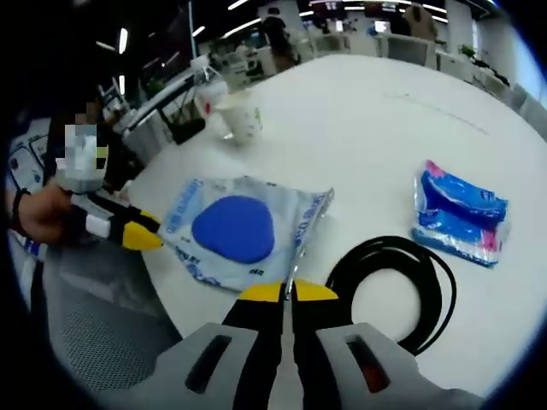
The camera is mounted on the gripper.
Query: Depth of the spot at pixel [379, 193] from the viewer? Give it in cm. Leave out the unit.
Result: 17
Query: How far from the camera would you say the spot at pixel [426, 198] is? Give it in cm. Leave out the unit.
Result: 13
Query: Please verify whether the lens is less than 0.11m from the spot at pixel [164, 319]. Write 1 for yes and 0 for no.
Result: 0
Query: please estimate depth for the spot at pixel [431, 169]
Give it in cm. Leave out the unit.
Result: 16
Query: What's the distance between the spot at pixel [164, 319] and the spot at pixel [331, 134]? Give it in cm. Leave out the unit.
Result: 34
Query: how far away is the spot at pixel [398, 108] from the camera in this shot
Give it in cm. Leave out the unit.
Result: 27
